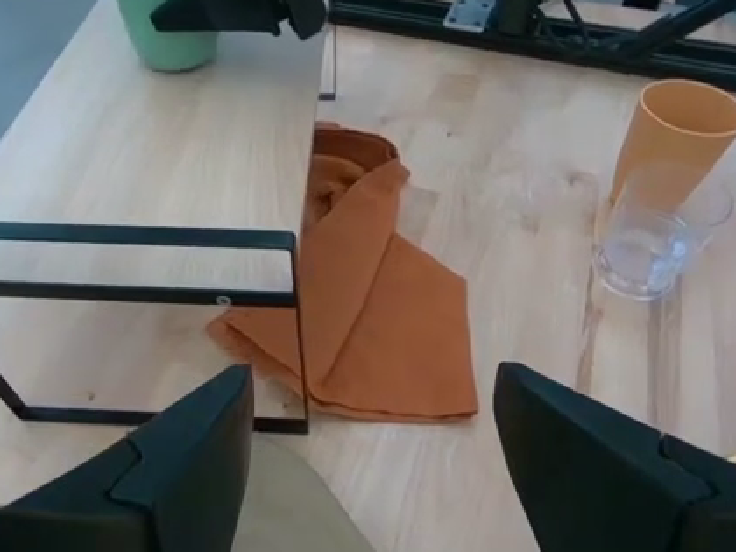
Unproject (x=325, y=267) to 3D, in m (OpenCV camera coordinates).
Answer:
(-0.036, -0.007, 0.462)

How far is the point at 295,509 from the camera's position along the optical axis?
33.7 centimetres

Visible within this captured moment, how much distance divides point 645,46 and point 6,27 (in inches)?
113.87

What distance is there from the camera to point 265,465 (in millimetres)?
352

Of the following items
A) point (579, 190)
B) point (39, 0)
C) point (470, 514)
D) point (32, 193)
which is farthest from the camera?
point (39, 0)

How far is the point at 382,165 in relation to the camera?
0.52m

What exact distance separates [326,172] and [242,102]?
161 millimetres

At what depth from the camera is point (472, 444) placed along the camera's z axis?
0.38m

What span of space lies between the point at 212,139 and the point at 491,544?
0.984ft

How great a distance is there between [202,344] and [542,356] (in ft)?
0.84

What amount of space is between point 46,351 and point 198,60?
0.800 feet

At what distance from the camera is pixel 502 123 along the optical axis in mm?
631

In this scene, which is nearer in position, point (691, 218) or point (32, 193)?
point (32, 193)

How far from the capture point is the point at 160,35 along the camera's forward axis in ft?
1.20

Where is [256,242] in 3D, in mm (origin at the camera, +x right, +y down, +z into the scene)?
(-51, -15, 255)

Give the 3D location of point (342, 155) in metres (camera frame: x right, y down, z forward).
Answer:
(-0.025, -0.113, 0.536)

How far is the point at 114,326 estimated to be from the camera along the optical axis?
430mm

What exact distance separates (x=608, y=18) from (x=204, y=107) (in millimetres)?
630

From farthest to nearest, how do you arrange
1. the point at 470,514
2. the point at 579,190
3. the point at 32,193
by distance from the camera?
the point at 579,190, the point at 470,514, the point at 32,193

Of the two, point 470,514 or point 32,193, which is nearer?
point 32,193

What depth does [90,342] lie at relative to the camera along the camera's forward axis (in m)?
0.42

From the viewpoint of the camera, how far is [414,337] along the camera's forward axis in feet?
1.41

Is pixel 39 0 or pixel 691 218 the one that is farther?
pixel 39 0
